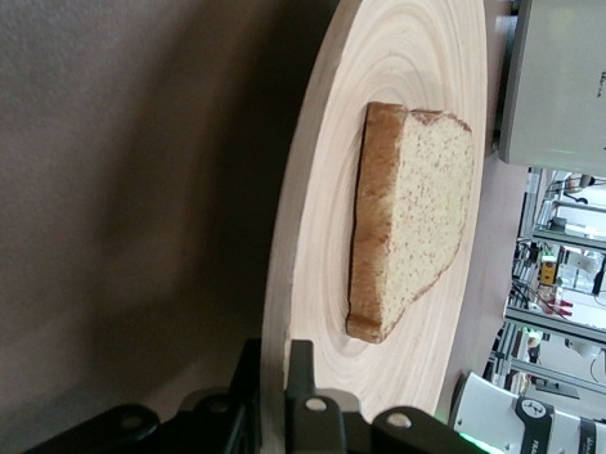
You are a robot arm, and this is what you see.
[request] Tell me if the toast located at (414,215) is farther away than pixel (601,136). Yes or no?
[reply] no
[request] Straight-line distance, pixel (251,270) to the toast located at (414,215)?
[reply] 8.8 cm
[request] Which lies at the greater depth: pixel (431,233) or the plate located at (408,14)?
[reply] pixel (431,233)
[request] Please tell me the depth of pixel (93,160) as seen from the camera.
[reply] 12.8 cm
